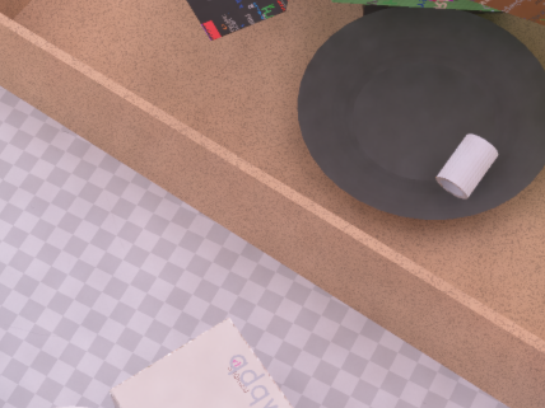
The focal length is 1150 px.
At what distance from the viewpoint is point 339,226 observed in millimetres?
542

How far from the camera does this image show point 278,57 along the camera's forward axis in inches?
26.62

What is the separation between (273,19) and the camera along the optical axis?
2.262ft

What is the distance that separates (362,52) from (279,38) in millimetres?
52

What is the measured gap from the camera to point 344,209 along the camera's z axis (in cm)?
62.8

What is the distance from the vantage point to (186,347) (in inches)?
20.35

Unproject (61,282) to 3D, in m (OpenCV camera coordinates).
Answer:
(-0.112, 0.042, 0.609)

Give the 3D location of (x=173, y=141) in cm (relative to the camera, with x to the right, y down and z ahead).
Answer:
(-5.0, -3.1, 58.0)

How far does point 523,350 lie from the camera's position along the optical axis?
522 mm

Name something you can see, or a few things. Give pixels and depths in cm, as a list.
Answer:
- cap [466,165]: 60.3 cm

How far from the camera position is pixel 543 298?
0.604m

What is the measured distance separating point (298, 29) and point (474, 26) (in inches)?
3.95

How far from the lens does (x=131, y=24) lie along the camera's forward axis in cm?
68.8
